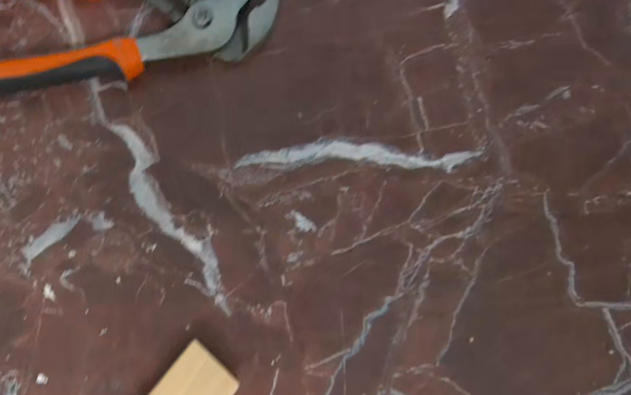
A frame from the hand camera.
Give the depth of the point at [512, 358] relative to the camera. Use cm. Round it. 28 centimeters
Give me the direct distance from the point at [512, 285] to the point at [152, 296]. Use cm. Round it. 18 centimeters
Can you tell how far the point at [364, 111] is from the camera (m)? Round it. 0.29 meters
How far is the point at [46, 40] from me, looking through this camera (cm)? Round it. 25 centimeters
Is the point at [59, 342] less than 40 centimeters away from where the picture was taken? yep
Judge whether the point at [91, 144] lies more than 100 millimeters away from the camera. yep
